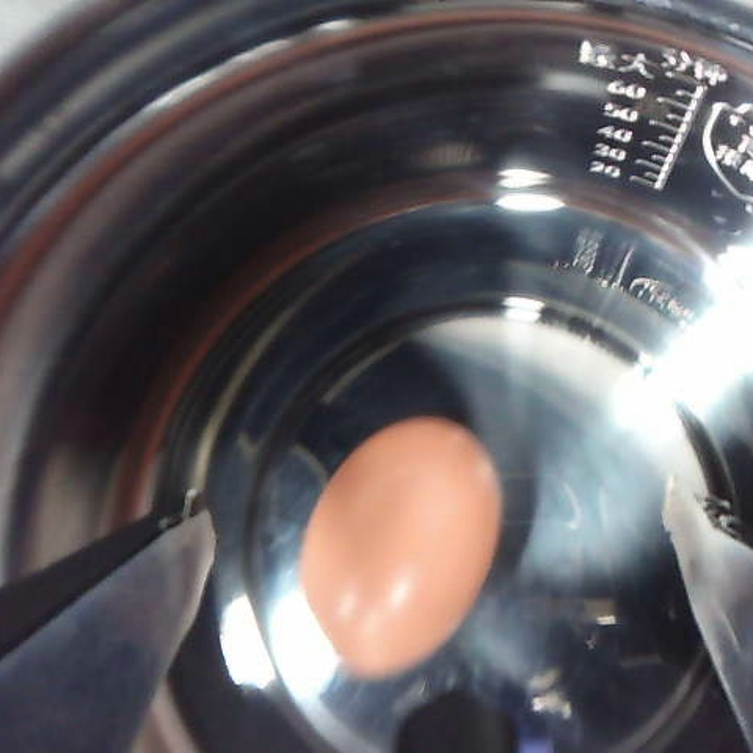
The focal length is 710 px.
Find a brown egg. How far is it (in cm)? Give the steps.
Location: (403, 526)
Edges: (342, 659), (458, 426)
Span in the image = √((458 - 342)² + (659 - 426)²) = 260 px
Actual span ≈ 5.5 cm
Distance from the camera = focal length · actual span / span in the image = 710 · 5.5 / 260 = 15.0 cm
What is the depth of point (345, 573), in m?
0.15
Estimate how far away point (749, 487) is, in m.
0.20
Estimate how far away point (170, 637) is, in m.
0.12
